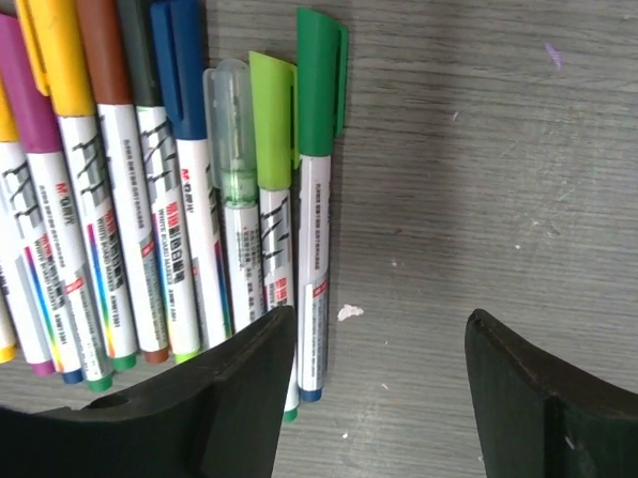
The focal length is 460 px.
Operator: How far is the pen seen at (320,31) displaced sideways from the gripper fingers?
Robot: 0.6 inches left
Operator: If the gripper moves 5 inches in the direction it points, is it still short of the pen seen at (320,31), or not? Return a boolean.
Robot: false
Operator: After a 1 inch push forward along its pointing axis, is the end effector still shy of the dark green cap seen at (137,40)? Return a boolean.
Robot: true
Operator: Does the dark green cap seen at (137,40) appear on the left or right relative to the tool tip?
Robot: left
